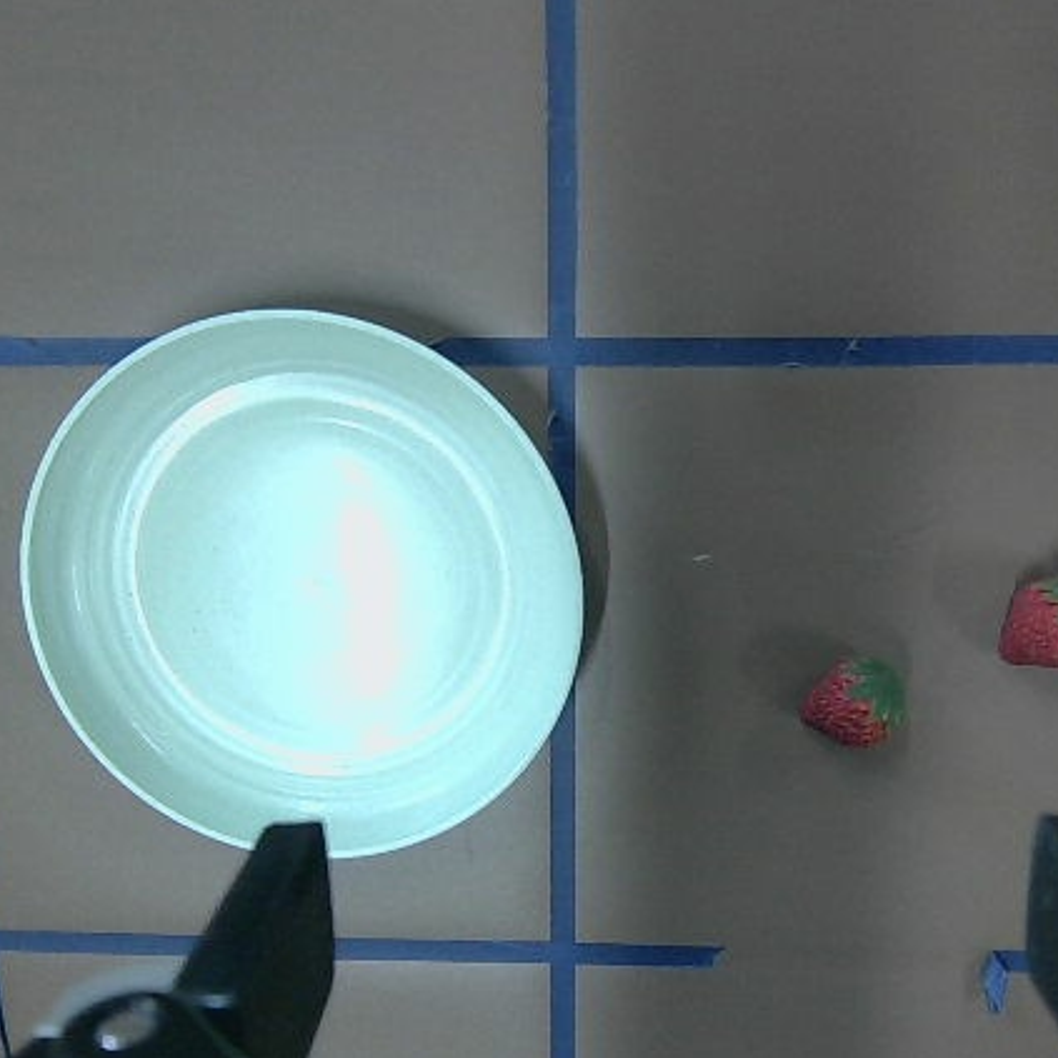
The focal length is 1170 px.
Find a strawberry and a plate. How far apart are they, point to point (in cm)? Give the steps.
Strawberry: pixel (859, 701), depth ≈ 40.5 cm
Plate: pixel (303, 589), depth ≈ 42.3 cm
Offset in the image plane ≈ 20.0 cm
Depth offset = 42.3 - 40.5 = 1.8 cm
Distance = sqrt(offset in the image plane^2 + depth offset^2) = sqrt(20.0^2 + 1.8^2) = 20.1 cm
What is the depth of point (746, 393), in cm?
40.5
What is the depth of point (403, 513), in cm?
41.4
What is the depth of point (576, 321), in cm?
40.1
